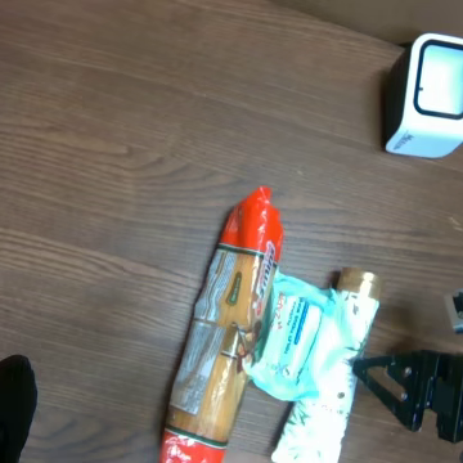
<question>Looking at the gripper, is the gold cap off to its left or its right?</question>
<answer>right</answer>
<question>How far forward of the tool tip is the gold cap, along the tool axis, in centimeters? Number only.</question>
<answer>31.0</answer>
